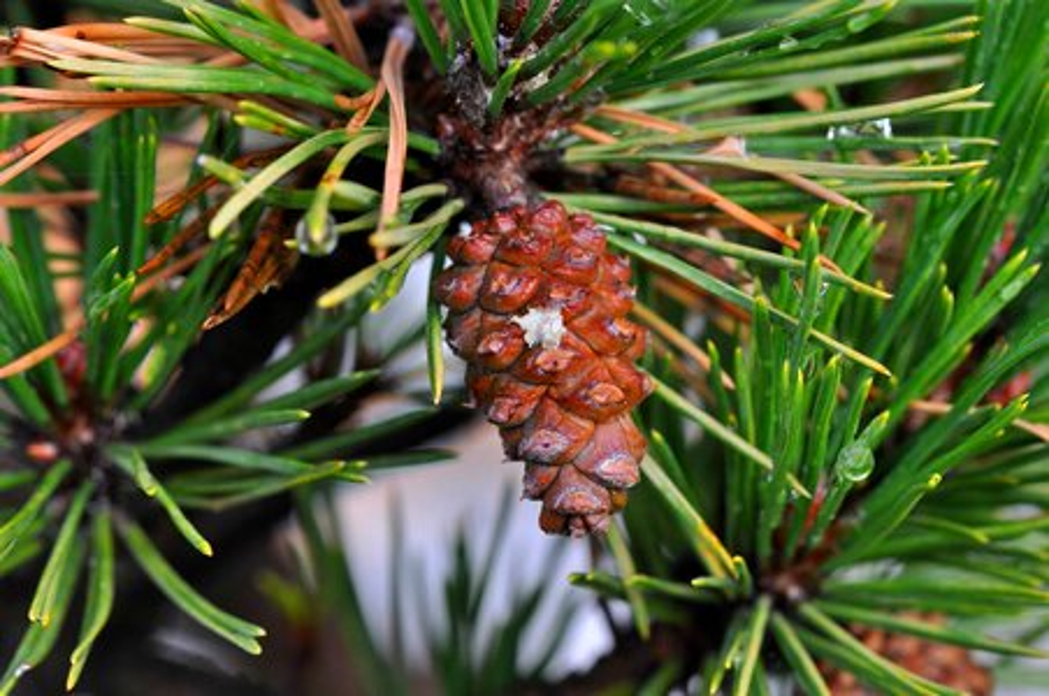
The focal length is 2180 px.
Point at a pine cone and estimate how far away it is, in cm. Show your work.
Pixel: (551, 356)
Edges: (511, 209), (599, 530)
Span in pixels = √((599 − 511)² + (530 − 209)²) = 333 px
Real span ≈ 4.4 cm
Depth = focal length × real span / span in pixels = 2180 × 4.4 / 333 = 28.8 cm
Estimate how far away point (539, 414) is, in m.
0.288
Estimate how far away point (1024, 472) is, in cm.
32.3
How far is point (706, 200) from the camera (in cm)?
30.9
